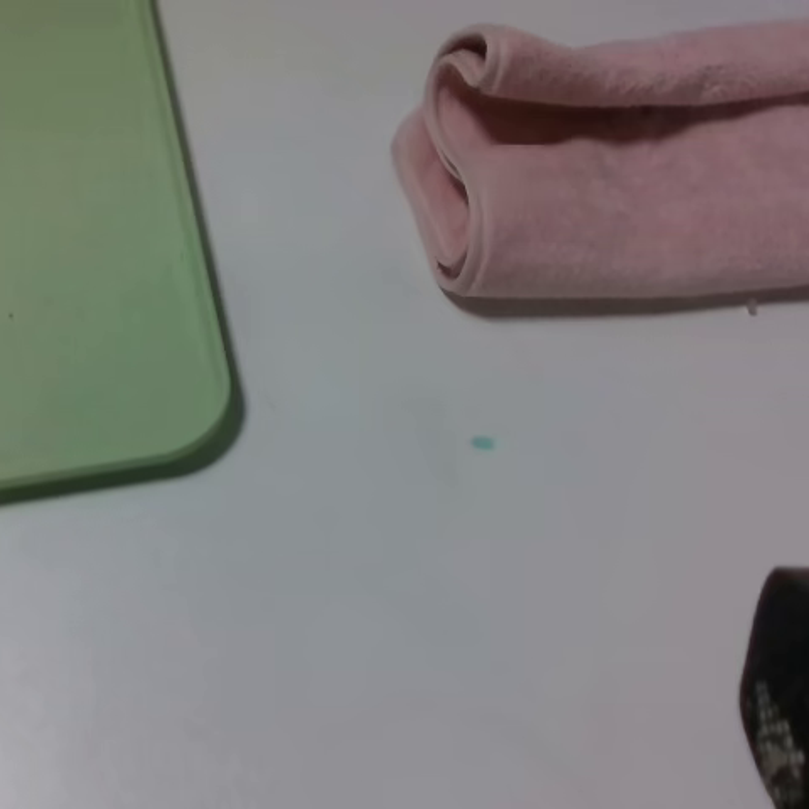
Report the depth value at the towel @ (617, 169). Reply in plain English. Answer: I'd estimate 394 mm.
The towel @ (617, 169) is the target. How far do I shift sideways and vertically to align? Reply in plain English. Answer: Move the gripper 126 mm right and 6 mm up.
